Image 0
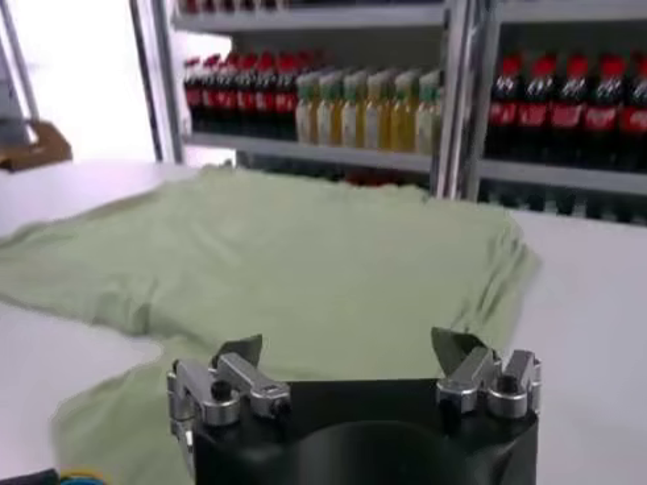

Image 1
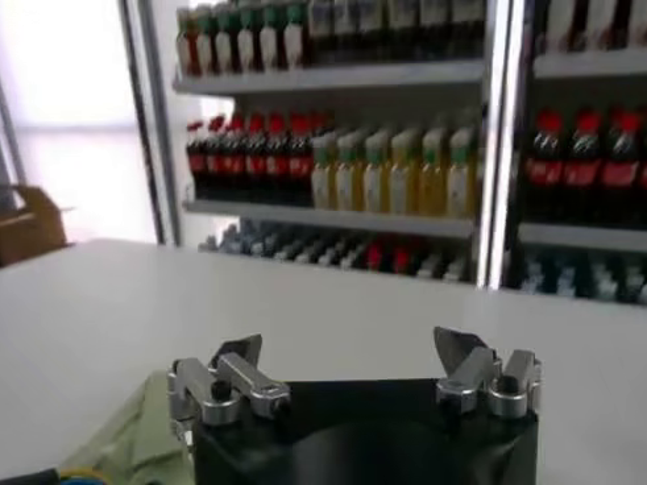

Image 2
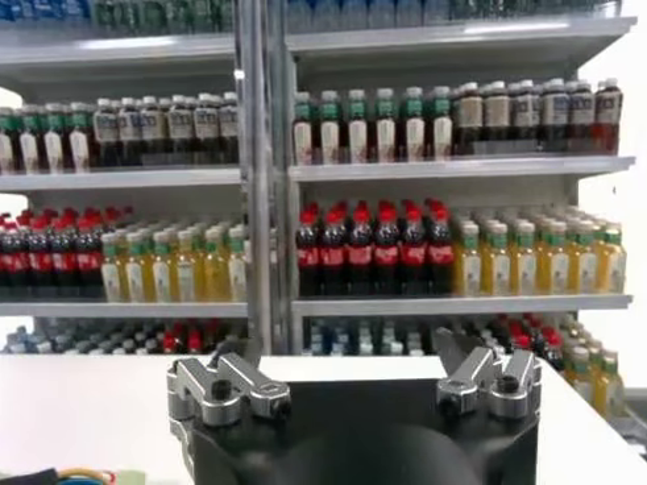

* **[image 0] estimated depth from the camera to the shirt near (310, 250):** 39.3 centimetres
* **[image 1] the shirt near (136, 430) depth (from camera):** 29.6 centimetres
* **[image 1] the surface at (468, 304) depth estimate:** 41.4 centimetres
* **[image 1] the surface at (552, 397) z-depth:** 29.7 centimetres
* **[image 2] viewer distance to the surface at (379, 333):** 131.8 centimetres
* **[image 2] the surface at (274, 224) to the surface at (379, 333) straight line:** 48.6 centimetres
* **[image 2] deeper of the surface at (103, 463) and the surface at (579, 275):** the surface at (579, 275)
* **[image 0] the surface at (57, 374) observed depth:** 29.0 centimetres
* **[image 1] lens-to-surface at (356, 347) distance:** 36.9 centimetres
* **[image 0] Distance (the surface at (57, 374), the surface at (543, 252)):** 37.5 centimetres
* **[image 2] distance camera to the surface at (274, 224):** 109.6 centimetres
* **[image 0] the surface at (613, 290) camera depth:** 31.4 centimetres
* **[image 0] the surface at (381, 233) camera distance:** 40.5 centimetres
